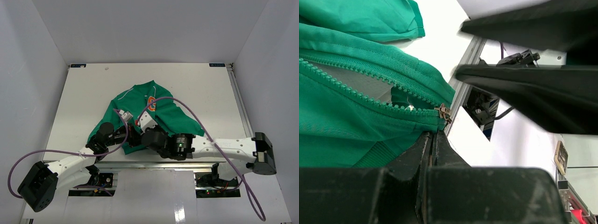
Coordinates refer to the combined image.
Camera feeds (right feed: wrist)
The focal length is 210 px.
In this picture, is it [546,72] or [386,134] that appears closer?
[546,72]

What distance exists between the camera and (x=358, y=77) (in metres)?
0.134

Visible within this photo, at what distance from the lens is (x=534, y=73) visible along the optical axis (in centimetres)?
9.4

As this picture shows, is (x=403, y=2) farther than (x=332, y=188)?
Yes

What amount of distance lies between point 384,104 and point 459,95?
326mm

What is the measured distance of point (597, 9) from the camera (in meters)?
0.090

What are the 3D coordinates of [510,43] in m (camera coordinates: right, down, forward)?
(0.039, -0.043, 0.129)

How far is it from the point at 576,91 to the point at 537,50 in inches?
2.31

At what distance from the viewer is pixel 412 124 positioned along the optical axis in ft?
0.418

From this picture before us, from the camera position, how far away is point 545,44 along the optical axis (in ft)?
0.411

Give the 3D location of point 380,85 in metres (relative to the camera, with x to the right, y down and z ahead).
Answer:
(-0.045, -0.018, 0.135)

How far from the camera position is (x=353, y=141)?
0.498ft

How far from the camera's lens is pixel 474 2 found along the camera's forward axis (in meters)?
0.643

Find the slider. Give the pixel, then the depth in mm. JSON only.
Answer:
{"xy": [444, 113], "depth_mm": 135}

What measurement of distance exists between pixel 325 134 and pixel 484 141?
14.57 inches

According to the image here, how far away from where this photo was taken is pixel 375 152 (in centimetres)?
15.8

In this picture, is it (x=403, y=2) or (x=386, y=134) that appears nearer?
(x=386, y=134)

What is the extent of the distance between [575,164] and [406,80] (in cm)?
296.5
